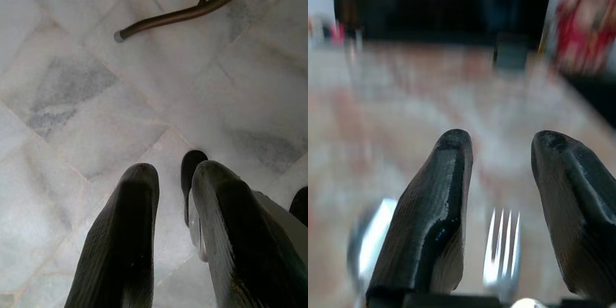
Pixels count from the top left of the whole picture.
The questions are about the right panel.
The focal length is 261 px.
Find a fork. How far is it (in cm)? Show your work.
Location: (502, 255)
Endpoints: (485, 253), (519, 258)
Apparent size = sqrt((519 - 485)**2 + (258 - 253)**2) = 34 px
True size ~ 2.4 cm
Depth = focal length * true size / apparent size = 261 * 2.4 / 34 = 18.4 cm
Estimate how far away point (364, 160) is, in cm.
26.1
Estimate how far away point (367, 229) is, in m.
0.167
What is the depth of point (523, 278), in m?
0.168
